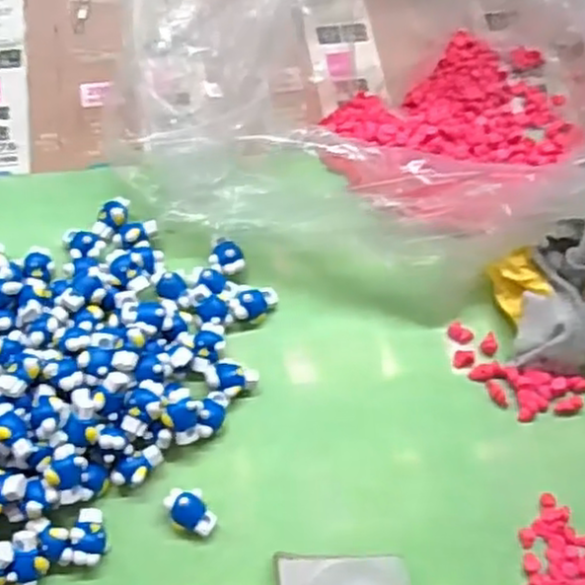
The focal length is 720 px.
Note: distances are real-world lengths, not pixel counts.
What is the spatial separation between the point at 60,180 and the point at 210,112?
0.082 metres

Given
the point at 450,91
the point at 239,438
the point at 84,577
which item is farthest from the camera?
the point at 450,91

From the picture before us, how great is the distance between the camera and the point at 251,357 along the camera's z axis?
31.9 cm

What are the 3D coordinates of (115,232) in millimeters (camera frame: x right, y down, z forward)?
(-84, -28, 330)

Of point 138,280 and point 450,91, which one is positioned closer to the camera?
point 138,280

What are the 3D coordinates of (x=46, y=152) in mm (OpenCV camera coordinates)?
(-126, -71, 355)

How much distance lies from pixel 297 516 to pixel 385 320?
0.100 metres

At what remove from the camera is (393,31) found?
429 millimetres

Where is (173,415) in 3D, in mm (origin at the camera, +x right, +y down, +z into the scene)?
(-49, 50, 280)

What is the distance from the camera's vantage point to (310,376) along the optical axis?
0.319m

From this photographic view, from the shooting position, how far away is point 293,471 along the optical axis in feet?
0.977

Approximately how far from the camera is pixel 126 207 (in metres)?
0.335

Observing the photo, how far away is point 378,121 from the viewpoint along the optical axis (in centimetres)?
37.8

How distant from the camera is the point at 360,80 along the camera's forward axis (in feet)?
1.328

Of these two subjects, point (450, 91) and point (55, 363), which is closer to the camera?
point (55, 363)

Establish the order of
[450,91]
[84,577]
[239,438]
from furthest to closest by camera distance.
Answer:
[450,91], [239,438], [84,577]

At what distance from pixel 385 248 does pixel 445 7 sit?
0.184m

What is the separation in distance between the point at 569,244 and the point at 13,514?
26.7cm

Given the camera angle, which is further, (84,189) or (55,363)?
(84,189)

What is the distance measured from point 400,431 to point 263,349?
2.68 inches

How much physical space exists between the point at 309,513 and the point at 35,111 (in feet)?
0.803

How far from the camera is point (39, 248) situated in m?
0.318

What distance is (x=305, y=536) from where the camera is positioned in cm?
28.5
